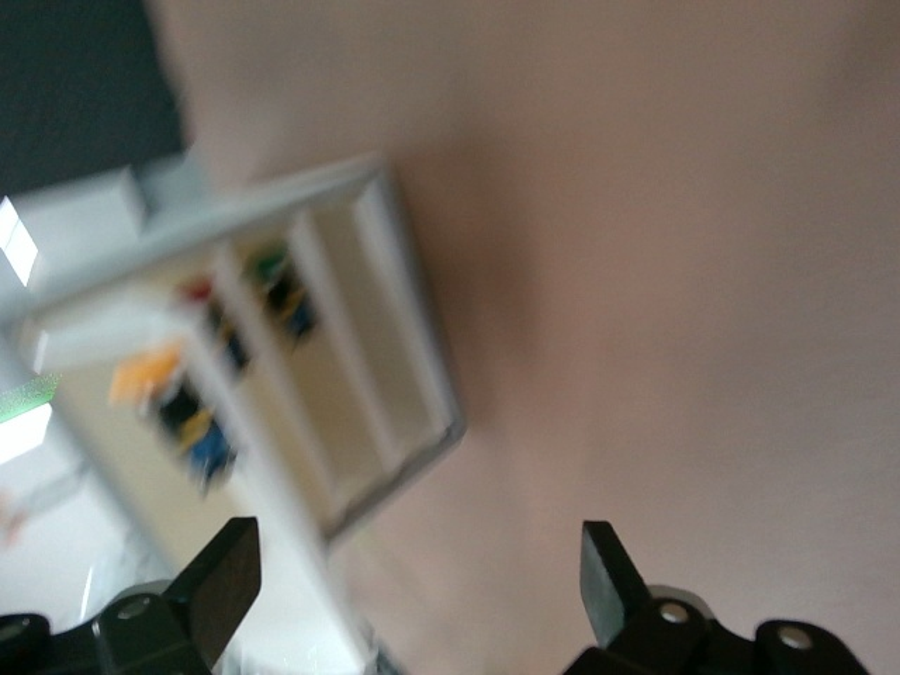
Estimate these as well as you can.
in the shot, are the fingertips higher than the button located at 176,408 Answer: no
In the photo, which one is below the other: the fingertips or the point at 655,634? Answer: the point at 655,634
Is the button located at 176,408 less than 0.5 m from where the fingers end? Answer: yes
